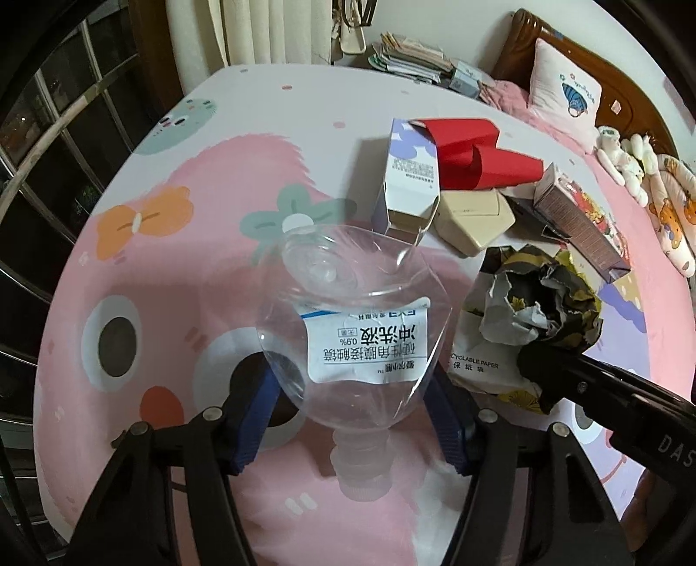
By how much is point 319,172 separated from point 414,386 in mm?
169

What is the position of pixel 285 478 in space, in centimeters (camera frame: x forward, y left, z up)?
(11.4, 3.2, -9.7)

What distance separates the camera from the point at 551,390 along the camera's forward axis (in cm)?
8.9

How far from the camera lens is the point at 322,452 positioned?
122mm

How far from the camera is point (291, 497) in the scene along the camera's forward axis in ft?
0.36

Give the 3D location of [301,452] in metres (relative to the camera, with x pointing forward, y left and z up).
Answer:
(0.121, 0.024, -0.082)

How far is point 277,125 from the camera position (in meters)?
0.21

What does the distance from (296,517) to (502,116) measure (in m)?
0.50

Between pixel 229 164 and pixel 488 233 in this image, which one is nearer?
pixel 488 233

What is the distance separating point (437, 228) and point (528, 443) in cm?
14.7

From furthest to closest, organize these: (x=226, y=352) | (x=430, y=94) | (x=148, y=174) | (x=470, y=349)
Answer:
(x=430, y=94) → (x=148, y=174) → (x=226, y=352) → (x=470, y=349)

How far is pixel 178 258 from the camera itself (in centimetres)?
15.5

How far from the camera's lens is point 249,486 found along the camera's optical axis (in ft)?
0.36

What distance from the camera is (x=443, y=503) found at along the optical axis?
113mm

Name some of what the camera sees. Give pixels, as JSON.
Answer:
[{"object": "pink bed", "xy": [607, 190]}, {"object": "clear bottle", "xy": [348, 318]}]

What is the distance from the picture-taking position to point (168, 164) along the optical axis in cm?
18.8

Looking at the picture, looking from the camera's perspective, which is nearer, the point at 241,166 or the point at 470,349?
the point at 470,349

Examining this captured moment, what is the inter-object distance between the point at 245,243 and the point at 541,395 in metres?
0.19
